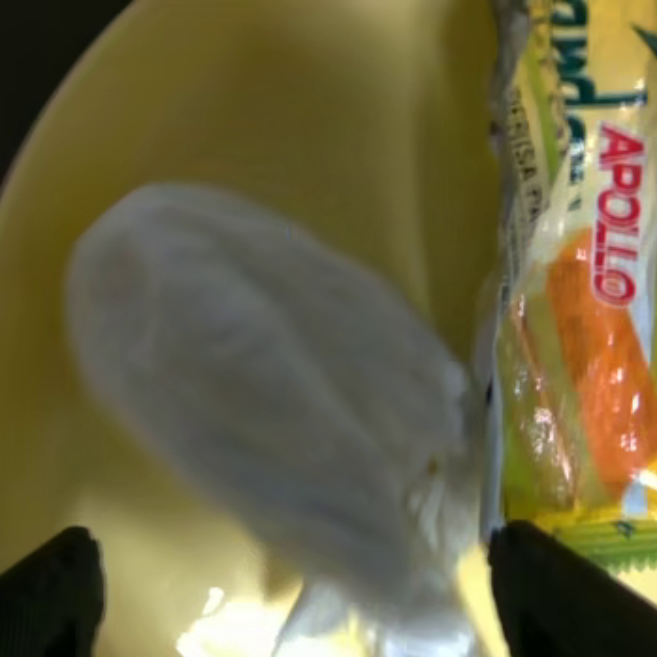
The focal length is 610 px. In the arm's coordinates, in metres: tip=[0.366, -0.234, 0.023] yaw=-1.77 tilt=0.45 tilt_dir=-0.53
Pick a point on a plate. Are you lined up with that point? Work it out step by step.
Plate: pixel (300, 102)
Spot straight below the gripper: (281, 548)
Offset right in the picture ~ 0.005 m
Offset up in the picture ~ 0.077 m
Picture right, in the arm's axes = (cos(yaw), sin(yaw)) = (cos(-1.77), sin(-1.77)) = (-0.198, -0.980)
Picture up, in the arm's axes = (-sin(yaw), cos(yaw)) = (0.980, -0.198)
Move = offset right * picture right + offset up * picture up = 0.005 * (-0.198, -0.980) + 0.077 * (0.980, -0.198) = (0.074, -0.020) m
Target = tip + move = (0.366, -0.234) + (0.074, -0.020) = (0.440, -0.254) m
Length of the move = sqrt(0.074**2 + (-0.020)**2) = 0.077 m
Lined up (within 0.02 m)? 0.077 >= 0.02, so no
